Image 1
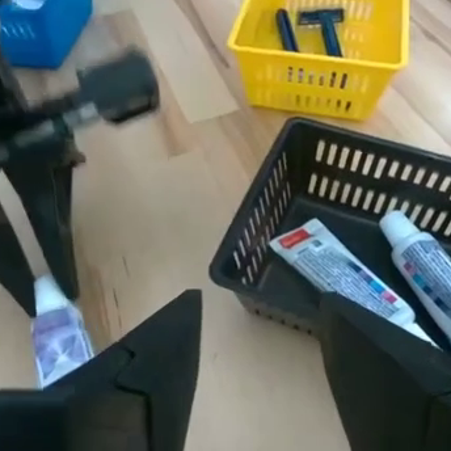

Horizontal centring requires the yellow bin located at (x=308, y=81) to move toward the left.
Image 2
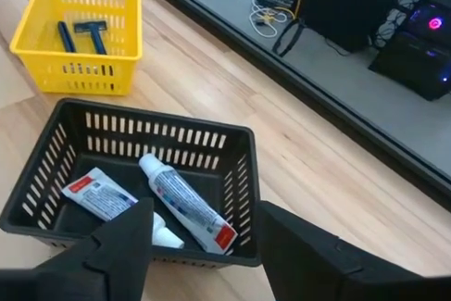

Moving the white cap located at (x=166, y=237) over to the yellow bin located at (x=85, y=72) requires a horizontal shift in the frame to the left.
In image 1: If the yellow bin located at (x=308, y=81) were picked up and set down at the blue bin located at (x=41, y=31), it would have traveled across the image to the left.
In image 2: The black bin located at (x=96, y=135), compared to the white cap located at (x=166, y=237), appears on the left side in the image.
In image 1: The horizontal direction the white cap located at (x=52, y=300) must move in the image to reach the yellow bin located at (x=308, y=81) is right.
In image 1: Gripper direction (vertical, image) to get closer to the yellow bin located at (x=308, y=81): up.
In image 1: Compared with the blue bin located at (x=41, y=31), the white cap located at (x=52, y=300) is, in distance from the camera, closer.
